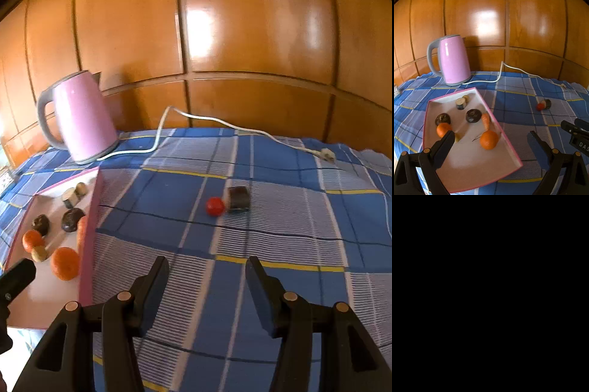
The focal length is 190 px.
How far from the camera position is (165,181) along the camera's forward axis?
0.315 m

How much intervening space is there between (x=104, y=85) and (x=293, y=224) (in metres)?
0.638

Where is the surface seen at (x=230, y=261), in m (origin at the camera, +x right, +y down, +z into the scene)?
(0.038, 0.072, 0.192)

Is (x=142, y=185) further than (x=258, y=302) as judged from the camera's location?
Yes

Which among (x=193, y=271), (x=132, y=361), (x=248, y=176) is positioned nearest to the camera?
(x=132, y=361)

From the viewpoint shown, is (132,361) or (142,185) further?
(142,185)

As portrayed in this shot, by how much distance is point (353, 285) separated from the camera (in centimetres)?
13.7

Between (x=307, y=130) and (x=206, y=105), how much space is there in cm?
28.1

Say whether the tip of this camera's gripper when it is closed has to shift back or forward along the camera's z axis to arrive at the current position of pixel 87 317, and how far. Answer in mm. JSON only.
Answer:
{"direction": "back", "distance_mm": 67}

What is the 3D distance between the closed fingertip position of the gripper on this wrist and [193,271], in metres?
0.071

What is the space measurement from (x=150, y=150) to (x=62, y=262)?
302 mm

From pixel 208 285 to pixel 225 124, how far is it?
1.230 ft

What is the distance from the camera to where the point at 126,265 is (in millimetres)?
196

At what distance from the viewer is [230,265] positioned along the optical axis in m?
0.189

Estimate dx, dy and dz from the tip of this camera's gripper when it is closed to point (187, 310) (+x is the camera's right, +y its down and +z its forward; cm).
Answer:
(-1.8, 6.2, 2.6)

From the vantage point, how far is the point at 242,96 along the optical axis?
41.6cm

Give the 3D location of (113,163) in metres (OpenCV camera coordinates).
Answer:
(-0.187, -0.075, 0.386)

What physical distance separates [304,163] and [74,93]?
20.49 inches

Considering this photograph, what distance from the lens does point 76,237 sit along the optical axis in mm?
230

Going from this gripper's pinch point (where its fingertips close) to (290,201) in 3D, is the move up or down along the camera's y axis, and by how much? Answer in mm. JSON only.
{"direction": "up", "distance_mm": 40}

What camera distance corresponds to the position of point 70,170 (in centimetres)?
41.6

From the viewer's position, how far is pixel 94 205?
0.849 feet

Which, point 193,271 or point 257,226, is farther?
point 257,226

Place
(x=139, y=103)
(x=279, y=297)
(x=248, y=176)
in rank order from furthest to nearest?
(x=139, y=103) > (x=248, y=176) > (x=279, y=297)

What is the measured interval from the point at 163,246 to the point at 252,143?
0.288m

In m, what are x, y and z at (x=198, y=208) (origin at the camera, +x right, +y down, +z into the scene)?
(0.004, 0.018, 0.262)

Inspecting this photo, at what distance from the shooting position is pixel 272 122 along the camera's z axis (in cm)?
43.5
